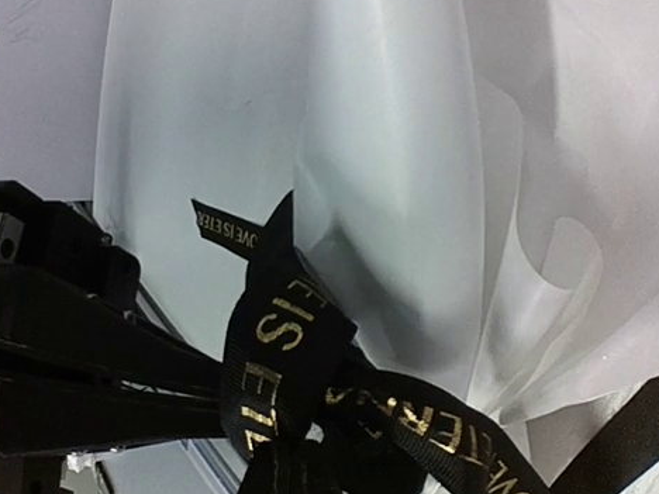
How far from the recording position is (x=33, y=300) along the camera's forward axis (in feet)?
0.34

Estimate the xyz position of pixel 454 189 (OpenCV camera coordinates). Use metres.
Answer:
(0.025, -0.011, 0.094)

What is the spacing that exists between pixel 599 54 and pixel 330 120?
107 millimetres

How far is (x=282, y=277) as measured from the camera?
109 mm

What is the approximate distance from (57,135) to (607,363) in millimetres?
625

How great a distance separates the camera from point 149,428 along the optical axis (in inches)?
4.05

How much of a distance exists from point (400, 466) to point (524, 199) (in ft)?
0.35

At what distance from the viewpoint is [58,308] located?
10.5cm

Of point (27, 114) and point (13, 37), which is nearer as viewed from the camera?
point (13, 37)

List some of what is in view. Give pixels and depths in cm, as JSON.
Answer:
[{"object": "ribbon", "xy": [283, 341], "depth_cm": 9.8}, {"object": "paper", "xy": [382, 201], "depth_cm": 9.9}]

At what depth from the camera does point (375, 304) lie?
0.380ft

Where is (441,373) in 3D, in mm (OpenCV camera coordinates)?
(29, 32, 120)

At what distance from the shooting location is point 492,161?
17.6cm

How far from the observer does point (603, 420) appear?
0.15 metres

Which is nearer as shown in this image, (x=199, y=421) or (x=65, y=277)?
(x=199, y=421)

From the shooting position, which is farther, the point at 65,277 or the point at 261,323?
the point at 65,277

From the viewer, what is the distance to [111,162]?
520mm

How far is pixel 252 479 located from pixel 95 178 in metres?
0.61
